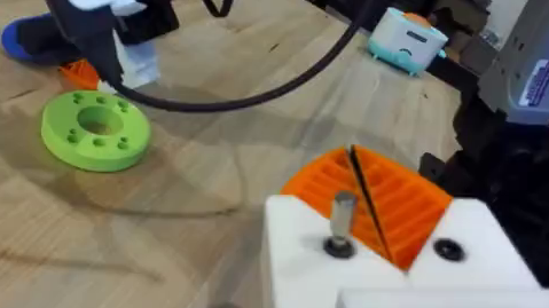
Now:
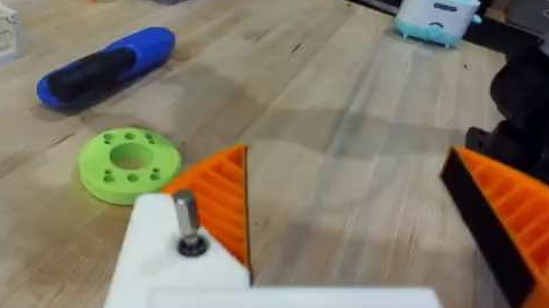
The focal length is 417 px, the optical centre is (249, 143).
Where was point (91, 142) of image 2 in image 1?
[58, 99]
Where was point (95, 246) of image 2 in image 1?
[49, 211]
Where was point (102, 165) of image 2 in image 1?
[68, 124]
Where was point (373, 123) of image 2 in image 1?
[338, 132]
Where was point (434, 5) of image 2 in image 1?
[407, 32]
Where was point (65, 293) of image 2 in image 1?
[11, 256]
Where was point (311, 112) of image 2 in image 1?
[282, 112]
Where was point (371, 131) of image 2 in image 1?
[337, 140]
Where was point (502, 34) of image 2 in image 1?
[457, 74]
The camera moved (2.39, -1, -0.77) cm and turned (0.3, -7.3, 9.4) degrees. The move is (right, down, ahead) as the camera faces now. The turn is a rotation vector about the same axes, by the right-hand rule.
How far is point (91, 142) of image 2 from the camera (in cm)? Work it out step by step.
In image 1: (58, 99)
Lens distortion: small
Corrected for the turn = (58, 99) rotated by (-0.3, 7.3, -9.4) degrees = (115, 129)
Shift in x = 115 − 91 = 24 px
Pixels from centre = 115 − 249 = -134 px
Depth = (focal length × move right − pixels from centre × move ahead) ÷ shift = (417 × 2.39 − (-134) × (-0.77)) ÷ 24 = (996.63 − 103.18) ÷ 24 = 893.45 ÷ 24 = 37.2 cm
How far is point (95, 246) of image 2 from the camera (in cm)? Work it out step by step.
In image 1: (49, 211)
Lens distortion: small
Corrected for the turn = (49, 211) rotated by (-0.3, 7.3, -9.4) degrees = (124, 236)
Shift in x = 124 − 95 = 29 px
Pixels from centre = 124 − 249 = -125 px
Depth = (focal length × move right − pixels from centre × move ahead) ÷ shift = (417 × 2.39 − (-125) × (-0.77)) ÷ 29 = (996.63 − 96.25) ÷ 29 = 900.38 ÷ 29 = 31.0 cm
